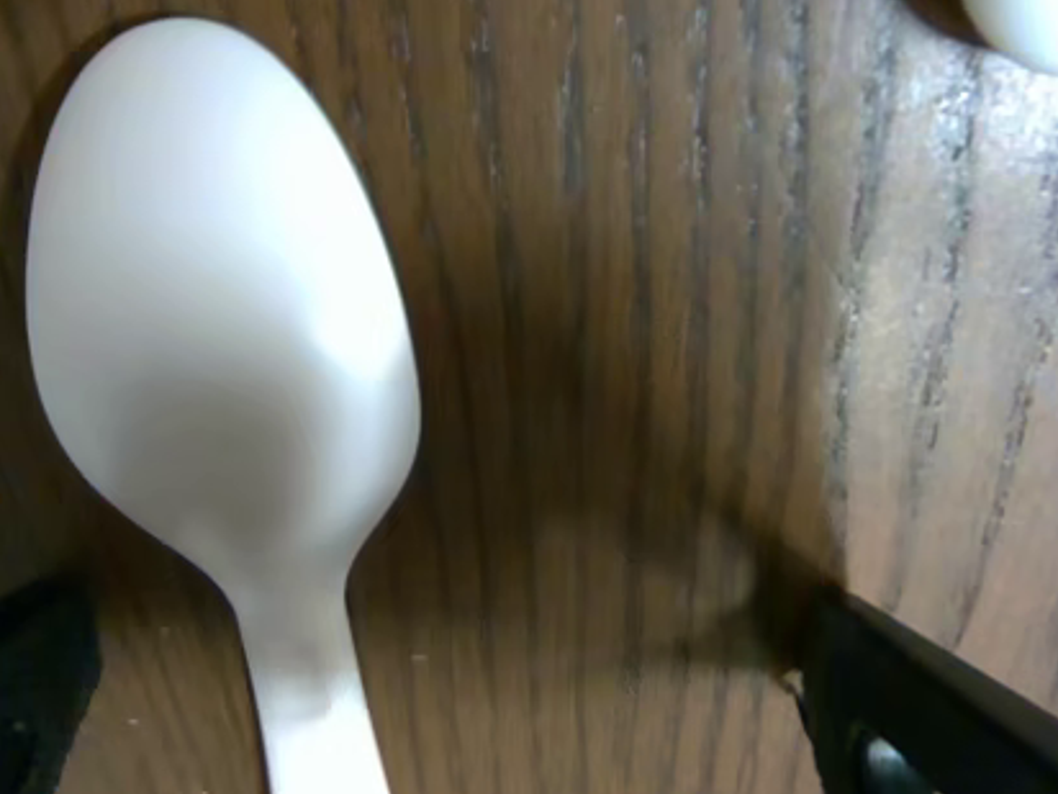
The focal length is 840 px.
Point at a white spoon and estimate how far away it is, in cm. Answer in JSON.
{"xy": [219, 332], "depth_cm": 7.7}
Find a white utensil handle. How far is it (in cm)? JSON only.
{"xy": [327, 774], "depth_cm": 10.8}
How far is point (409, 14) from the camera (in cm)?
6.5
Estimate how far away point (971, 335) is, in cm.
7.7
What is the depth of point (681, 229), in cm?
7.3
